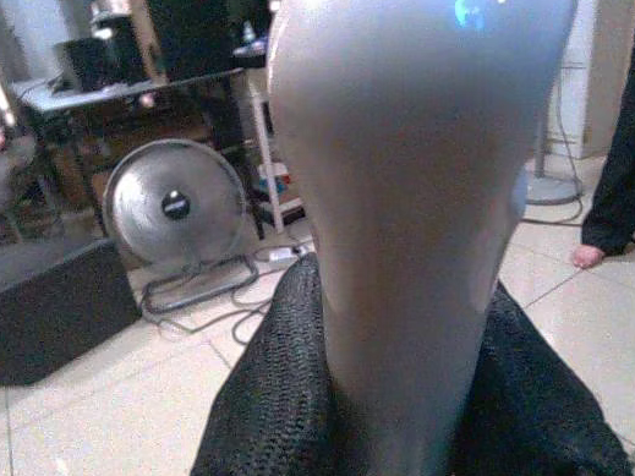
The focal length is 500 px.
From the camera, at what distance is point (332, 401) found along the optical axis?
62 mm

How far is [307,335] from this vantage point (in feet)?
0.22

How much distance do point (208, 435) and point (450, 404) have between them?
3.4cm

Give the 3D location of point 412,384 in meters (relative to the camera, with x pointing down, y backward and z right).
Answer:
(0.017, -0.058, 0.011)

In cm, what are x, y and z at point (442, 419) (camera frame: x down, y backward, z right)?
(2.3, -6.3, 1.6)

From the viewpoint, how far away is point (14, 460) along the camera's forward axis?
1.11 metres

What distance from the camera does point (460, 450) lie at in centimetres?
7.3

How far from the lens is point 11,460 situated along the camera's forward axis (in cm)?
111.4

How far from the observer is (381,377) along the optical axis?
0.190 ft

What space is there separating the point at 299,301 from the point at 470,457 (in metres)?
0.03

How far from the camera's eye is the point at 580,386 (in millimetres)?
72

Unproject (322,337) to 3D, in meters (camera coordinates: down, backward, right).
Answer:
(0.013, -0.065, 0.001)

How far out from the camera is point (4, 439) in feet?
3.85

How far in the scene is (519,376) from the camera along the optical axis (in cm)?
6.6
